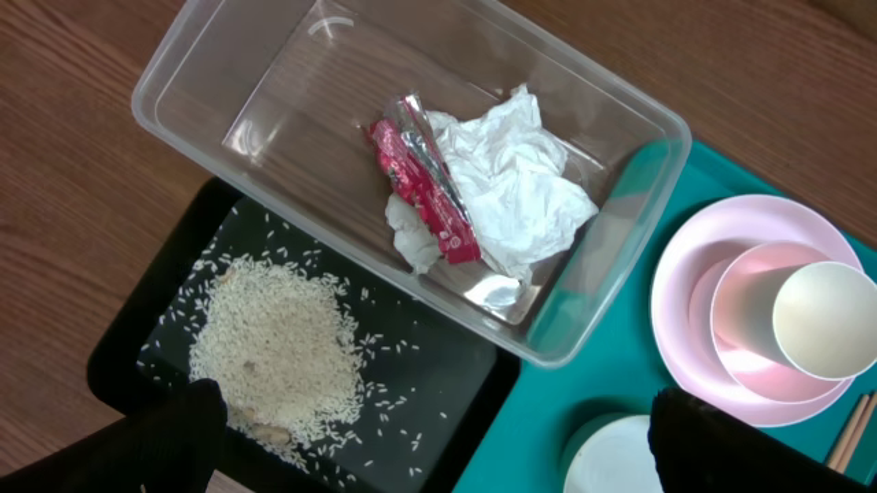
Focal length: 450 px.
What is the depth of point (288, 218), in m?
0.271
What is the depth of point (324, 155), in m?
0.370
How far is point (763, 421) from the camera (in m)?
0.357
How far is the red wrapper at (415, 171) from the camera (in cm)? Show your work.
Real size ≈ 12.4 cm
Endpoints: (389, 107), (454, 264)
Size in pixels = √((454 - 389)² + (264 - 107)²) = 170 px
Distance = focal length · real size / size in pixels = 450 · 12.4 / 170 = 32.8 cm
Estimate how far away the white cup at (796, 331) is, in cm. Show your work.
Real size ≈ 6.6 cm
Endpoints: (796, 266), (796, 369)
Size in pixels = 369 - 266 = 103 px
Distance = focal length · real size / size in pixels = 450 · 6.6 / 103 = 28.8 cm
